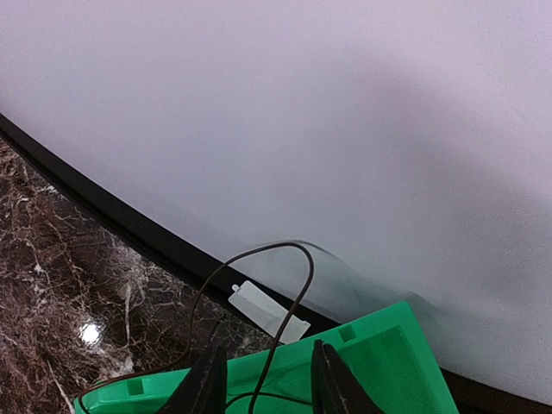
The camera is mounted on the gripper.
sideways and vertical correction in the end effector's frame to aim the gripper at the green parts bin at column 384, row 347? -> right by 58 millimeters, down by 31 millimeters
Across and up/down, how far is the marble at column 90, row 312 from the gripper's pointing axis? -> left by 129 millimeters, down by 59 millimeters
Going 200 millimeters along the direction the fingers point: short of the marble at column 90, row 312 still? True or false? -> false
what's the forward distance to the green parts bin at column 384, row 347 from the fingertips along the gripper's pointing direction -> 25 millimeters
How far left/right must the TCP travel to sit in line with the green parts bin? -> right by 58 millimeters
